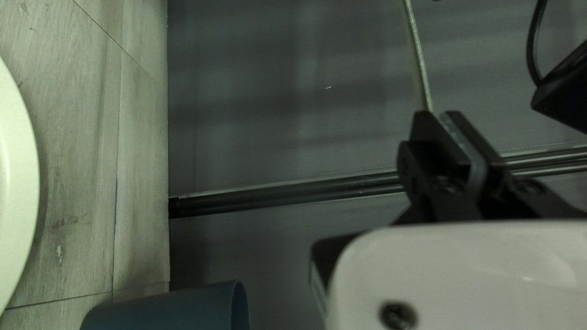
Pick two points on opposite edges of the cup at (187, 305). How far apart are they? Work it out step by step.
Real size: about 14.9 cm
Endpoints: (101, 305), (247, 305)
Size in the image = 247 - 101 = 146 px
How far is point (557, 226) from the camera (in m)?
0.083
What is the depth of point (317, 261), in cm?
10.2
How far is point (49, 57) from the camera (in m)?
0.372
